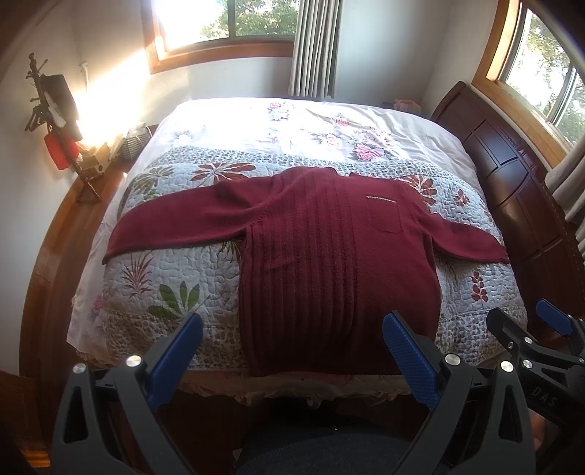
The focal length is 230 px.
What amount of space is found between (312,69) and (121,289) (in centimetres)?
192.3

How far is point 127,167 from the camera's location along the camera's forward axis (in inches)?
70.55

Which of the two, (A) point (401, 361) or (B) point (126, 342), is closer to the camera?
(A) point (401, 361)

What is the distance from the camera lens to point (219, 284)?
446 mm

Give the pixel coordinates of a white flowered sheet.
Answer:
[293,124]

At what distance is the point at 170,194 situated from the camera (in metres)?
0.480

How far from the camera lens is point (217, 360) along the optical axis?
1.466ft

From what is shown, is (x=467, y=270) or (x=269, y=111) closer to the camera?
(x=467, y=270)

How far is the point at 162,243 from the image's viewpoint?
1.402 feet

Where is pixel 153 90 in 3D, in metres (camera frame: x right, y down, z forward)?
(-1.378, -1.559, 1.483)

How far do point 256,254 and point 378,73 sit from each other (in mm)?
2021

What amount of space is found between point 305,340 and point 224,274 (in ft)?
0.695

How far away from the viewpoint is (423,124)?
3.400ft

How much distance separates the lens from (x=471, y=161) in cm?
91.8

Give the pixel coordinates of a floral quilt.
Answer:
[165, 278]

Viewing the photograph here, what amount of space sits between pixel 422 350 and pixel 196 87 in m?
2.363

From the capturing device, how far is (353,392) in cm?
59.5

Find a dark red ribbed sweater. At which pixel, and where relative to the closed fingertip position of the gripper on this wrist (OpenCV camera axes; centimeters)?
[329, 256], offset (7.3, -1.9, 30.6)

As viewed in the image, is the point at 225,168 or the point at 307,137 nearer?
the point at 225,168

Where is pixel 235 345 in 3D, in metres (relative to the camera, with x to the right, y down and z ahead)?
(-0.120, 0.204, 0.427)
